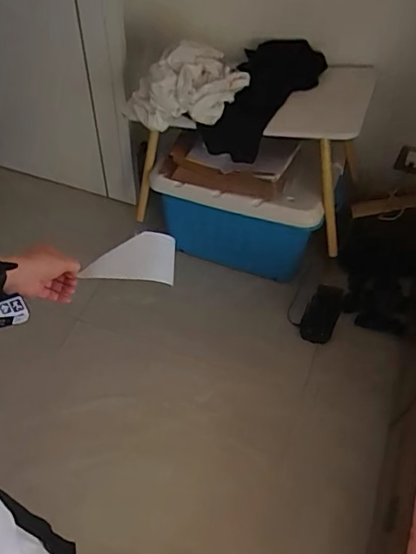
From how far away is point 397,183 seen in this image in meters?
1.793

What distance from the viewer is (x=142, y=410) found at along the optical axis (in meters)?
1.508

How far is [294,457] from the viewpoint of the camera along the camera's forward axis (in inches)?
55.32

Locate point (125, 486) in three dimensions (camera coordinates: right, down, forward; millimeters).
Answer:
(-247, 626, 1368)

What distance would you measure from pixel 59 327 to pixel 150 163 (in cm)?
65.9

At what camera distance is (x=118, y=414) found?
59.39 inches

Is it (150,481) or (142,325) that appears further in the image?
(142,325)

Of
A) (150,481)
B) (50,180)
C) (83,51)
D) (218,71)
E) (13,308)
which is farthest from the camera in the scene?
(50,180)

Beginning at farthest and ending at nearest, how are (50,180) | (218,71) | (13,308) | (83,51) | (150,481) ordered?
(50,180), (83,51), (218,71), (150,481), (13,308)

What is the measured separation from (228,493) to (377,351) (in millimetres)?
676

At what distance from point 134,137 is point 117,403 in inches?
41.12

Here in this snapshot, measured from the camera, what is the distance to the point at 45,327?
1648 mm

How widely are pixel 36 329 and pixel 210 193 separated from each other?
74.5 cm

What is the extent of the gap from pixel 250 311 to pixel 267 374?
23.4cm

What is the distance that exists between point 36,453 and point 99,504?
264 millimetres

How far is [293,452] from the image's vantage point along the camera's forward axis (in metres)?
1.415

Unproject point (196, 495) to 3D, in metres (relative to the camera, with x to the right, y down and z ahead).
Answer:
(-0.033, 0.634, 1.336)

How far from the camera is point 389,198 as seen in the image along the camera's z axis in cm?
172.4

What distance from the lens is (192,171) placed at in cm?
157.9

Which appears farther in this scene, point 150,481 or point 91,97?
point 91,97

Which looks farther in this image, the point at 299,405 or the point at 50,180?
the point at 50,180

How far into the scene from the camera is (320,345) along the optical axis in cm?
164.9

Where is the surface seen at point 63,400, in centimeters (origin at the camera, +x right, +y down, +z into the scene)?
(-47.5, 40.8, 152.6)
